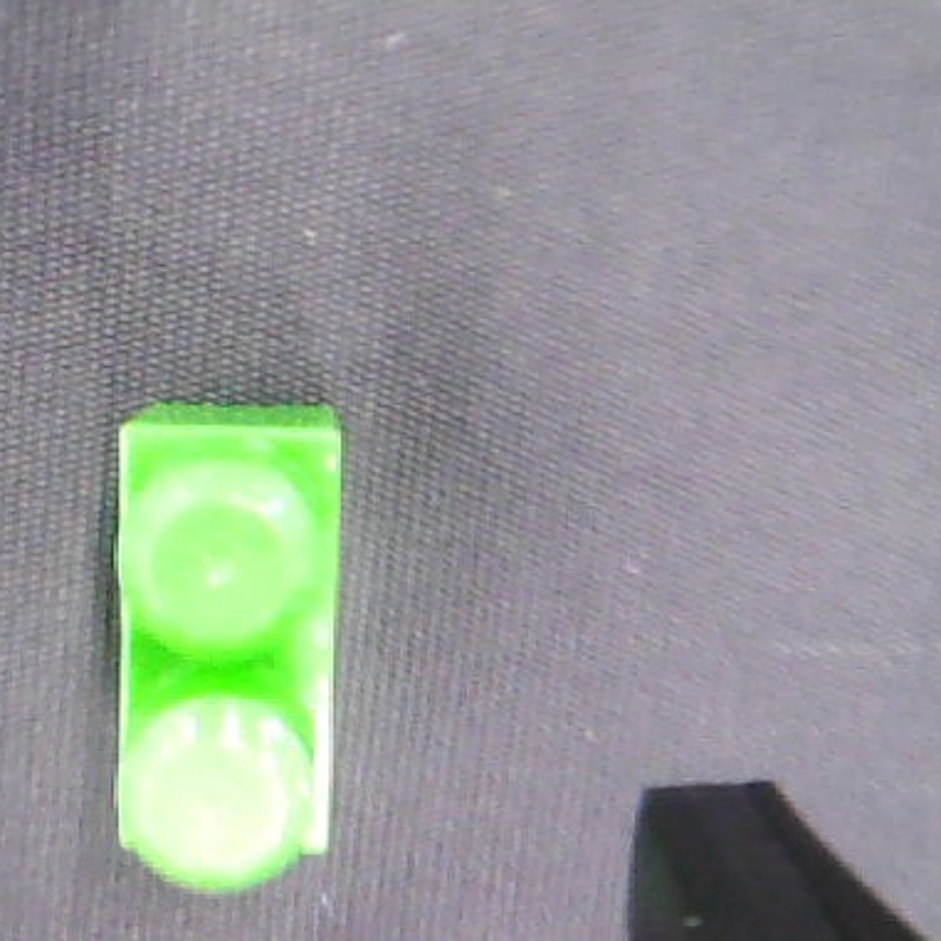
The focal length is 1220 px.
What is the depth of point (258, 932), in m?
0.217
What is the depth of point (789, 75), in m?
0.179
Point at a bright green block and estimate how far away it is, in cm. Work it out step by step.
Position in the image: (230, 490)
Edges: (122, 646), (332, 650)
Size in pixels = √((332 − 122)² + (650 − 646)²) = 210 px
True size ≈ 2.8 cm
Depth = focal length × true size ÷ size in pixels = 1220 × 2.8 ÷ 210 = 16.3 cm
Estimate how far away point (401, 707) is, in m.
0.206
